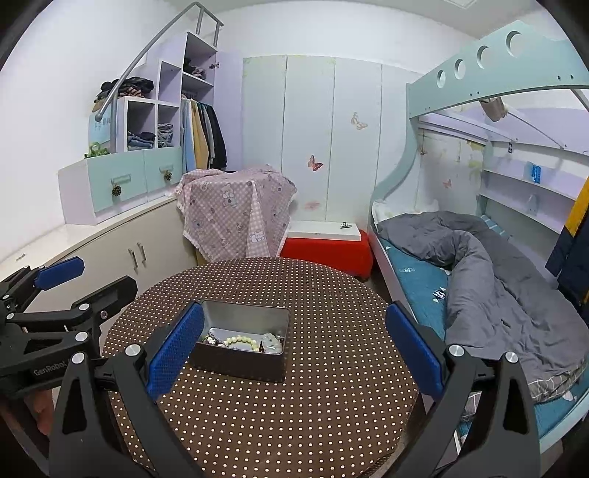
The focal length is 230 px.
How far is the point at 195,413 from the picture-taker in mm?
208

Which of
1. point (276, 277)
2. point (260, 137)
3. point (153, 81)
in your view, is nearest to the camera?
point (276, 277)

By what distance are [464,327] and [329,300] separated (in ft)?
1.605

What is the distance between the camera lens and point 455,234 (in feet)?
3.179

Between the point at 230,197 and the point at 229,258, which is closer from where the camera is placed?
the point at 230,197

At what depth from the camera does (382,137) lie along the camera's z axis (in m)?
1.590

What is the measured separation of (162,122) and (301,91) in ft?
3.522

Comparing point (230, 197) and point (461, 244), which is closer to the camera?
point (461, 244)

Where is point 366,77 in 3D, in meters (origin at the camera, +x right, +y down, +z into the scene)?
(0.587, -1.308, 1.412)

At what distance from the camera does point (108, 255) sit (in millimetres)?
687

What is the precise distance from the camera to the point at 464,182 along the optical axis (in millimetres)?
1572

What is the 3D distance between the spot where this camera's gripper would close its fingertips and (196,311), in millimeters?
57

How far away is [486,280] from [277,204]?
130.2cm

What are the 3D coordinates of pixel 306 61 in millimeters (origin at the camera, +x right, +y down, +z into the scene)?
(101, -1443, 1423)

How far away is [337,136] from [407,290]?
1277 millimetres

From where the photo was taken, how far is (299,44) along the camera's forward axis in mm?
1359

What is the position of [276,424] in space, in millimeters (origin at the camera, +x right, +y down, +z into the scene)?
(-21, 224, 209)

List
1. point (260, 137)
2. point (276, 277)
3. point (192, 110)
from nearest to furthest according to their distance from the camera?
point (276, 277), point (192, 110), point (260, 137)

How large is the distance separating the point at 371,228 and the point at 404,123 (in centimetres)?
92.8

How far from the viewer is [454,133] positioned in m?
1.422

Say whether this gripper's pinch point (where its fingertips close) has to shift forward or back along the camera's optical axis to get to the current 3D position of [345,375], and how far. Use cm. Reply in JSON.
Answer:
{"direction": "forward", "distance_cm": 15.1}

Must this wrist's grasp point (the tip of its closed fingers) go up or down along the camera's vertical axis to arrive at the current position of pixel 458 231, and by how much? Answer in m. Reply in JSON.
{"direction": "up", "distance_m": 0.079}

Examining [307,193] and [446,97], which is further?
[307,193]

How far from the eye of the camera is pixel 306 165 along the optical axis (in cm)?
176.5

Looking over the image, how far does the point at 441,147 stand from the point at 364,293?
1761mm

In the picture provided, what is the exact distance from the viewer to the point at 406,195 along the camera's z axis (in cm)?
172.2

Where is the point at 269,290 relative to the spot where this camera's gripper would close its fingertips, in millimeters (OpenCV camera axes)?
(-53, 73, 356)
